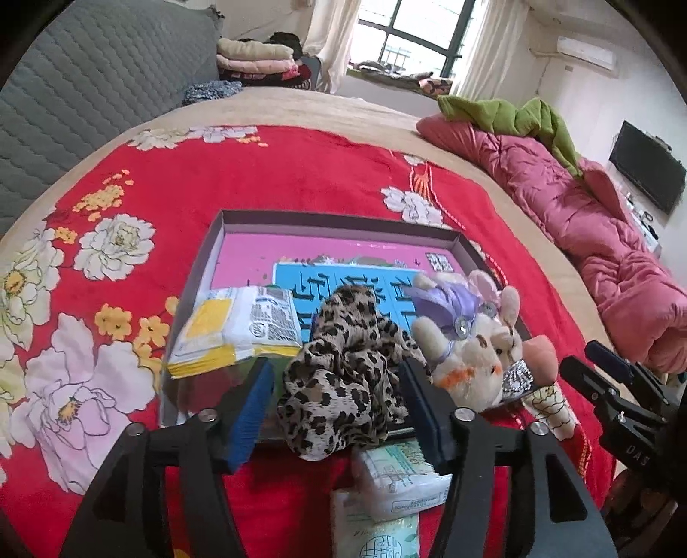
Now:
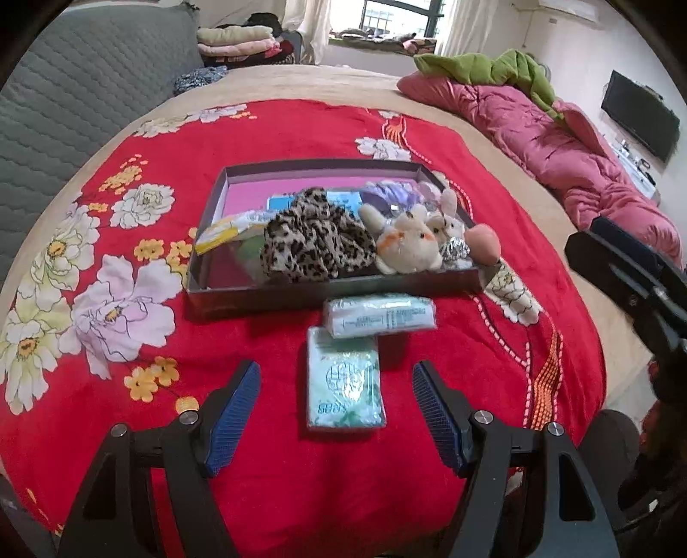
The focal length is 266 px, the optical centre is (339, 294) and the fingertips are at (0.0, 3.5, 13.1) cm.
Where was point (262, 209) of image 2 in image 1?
[267, 284]
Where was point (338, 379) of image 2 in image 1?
[375, 555]
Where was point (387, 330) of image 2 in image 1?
[440, 503]
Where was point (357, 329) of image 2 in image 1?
[408, 510]
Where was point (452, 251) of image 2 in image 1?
[515, 380]
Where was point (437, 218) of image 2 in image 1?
[505, 336]
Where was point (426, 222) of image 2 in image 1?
[492, 344]
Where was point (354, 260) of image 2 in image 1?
[406, 408]
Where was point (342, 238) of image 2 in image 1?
[390, 373]
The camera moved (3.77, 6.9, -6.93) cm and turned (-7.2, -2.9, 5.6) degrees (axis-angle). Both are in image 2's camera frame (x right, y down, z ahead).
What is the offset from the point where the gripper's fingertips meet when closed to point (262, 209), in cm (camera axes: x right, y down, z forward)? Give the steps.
In image 1: (267, 284)
Lens distortion: too large to triangulate
Estimated depth ~ 31.0 cm
Right of the camera ~ -9.5 cm
Down from the camera ~ -10.6 cm
Offset = (right, down, depth) - fingertips = (-9.5, -10.6, 31.0) - (0.0, 3.5, 13.1) = (-9.5, -14.1, 17.9) cm
Would the fingertips close on that exact spot? no
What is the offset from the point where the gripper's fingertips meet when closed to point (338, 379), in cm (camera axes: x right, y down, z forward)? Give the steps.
In image 1: (375, 555)
Lens distortion: too large to triangulate
Estimated depth ~ 17.5 cm
Right of the camera ~ 0.0 cm
Down from the camera ~ 5.8 cm
Offset = (right, down, depth) - fingertips = (0.0, 5.8, 17.5) - (0.0, 3.5, 13.1) = (0.0, 2.3, 4.4) cm
Would the fingertips close on that exact spot? no
